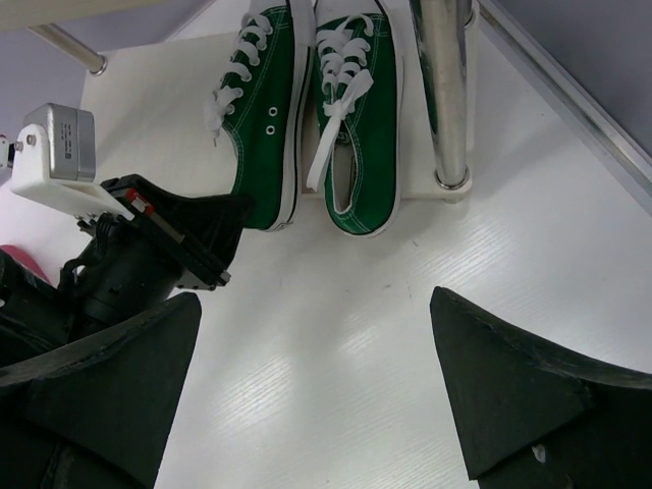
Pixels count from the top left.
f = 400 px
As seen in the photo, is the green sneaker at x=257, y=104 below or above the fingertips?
above
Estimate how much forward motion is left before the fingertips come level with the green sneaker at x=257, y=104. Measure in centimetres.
24.5 cm
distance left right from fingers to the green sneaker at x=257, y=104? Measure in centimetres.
left 5.6 cm
